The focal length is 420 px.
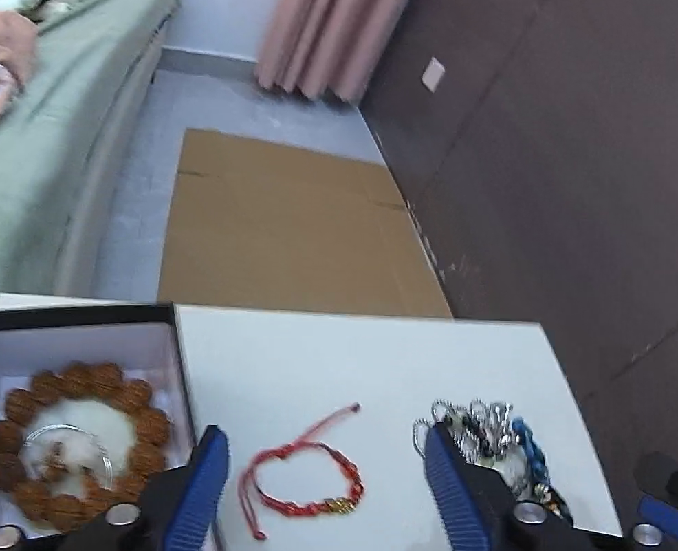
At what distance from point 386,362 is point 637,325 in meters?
0.553

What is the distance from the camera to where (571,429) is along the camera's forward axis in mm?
301

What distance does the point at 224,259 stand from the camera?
2.942 ft

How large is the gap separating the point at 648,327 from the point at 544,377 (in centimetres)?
40.0

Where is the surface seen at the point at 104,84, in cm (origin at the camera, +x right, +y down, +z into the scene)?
(-33.0, -28.5, 49.8)

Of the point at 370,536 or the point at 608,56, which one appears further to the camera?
the point at 608,56

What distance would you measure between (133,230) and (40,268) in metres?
0.579

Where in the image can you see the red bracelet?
(307, 479)

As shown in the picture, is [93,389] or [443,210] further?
[443,210]

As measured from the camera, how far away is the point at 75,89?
40.6 cm

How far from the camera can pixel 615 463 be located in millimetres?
556

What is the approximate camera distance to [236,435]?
210 mm

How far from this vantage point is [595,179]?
68.9 centimetres

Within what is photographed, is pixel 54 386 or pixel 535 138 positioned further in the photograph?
pixel 535 138

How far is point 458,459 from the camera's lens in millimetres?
94

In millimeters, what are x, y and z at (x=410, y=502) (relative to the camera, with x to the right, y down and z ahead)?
(43, 131, 219)

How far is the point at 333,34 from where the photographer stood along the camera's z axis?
4.355ft

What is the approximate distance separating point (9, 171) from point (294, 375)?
307 millimetres
